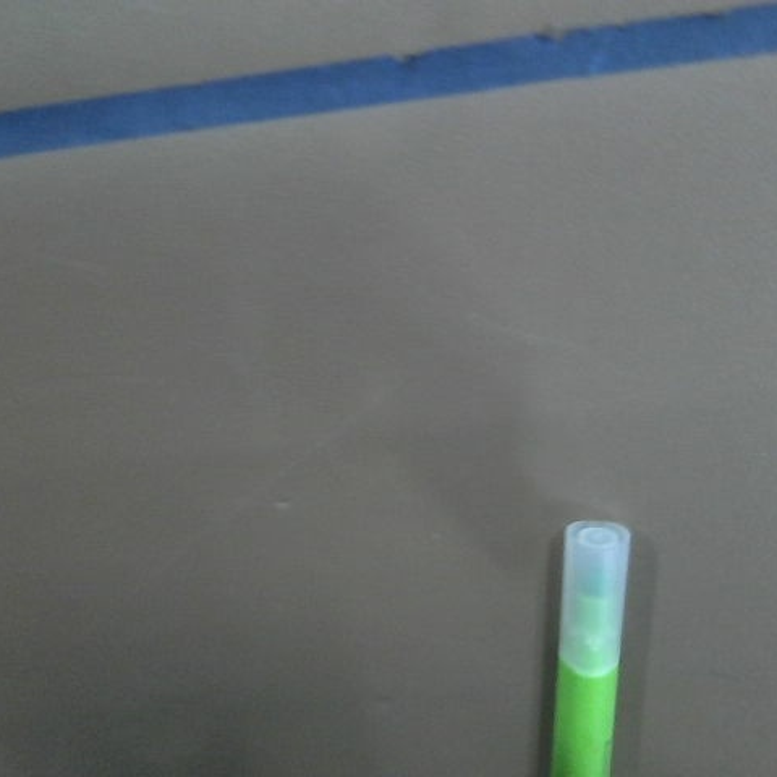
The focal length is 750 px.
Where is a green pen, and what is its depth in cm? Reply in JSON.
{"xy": [594, 543], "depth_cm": 18.5}
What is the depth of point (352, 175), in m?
0.17
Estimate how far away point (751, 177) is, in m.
0.17
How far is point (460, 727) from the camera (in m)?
0.21
